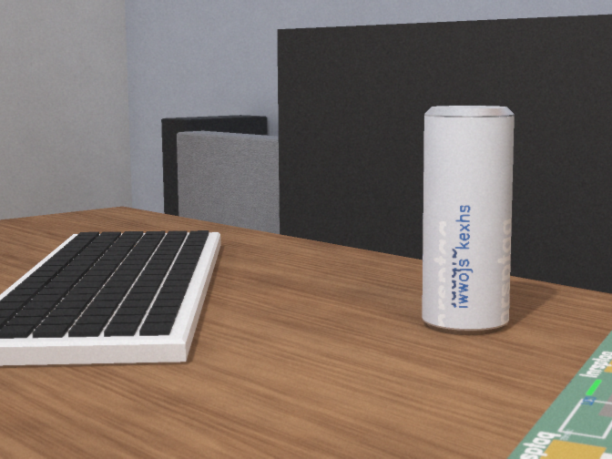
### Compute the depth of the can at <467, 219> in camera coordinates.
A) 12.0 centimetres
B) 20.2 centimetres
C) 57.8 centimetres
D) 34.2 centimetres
C

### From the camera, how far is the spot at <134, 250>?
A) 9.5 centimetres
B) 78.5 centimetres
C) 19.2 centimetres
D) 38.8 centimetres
B

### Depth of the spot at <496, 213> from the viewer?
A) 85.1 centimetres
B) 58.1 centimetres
B

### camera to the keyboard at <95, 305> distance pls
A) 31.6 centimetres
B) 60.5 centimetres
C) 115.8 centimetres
B

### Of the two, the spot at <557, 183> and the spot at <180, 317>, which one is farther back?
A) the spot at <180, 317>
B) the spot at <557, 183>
B

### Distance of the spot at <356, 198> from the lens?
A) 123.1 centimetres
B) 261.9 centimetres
A

